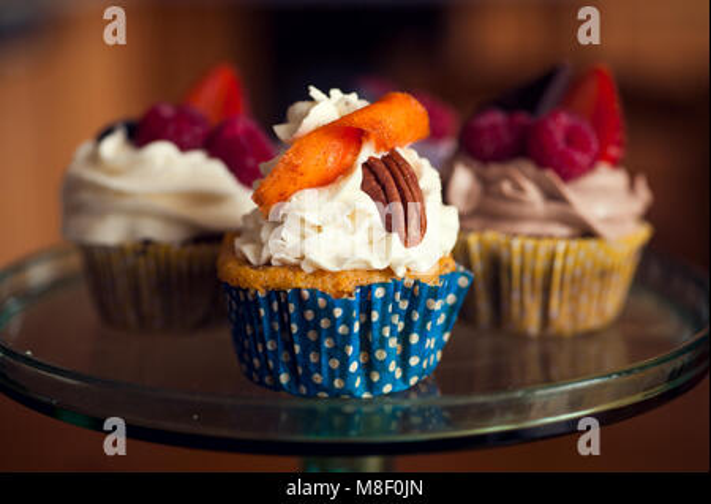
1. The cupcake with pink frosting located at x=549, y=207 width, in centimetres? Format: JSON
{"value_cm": 6.8}
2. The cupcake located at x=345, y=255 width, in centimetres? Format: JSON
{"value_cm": 6.9}
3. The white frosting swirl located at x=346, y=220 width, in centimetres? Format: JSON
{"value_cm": 6.0}
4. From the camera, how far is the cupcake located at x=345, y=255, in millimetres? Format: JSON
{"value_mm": 392}
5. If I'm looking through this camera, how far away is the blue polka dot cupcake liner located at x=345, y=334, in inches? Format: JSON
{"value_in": 15.7}
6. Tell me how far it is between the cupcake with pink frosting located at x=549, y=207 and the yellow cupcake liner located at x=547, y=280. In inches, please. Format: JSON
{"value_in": 1.0}
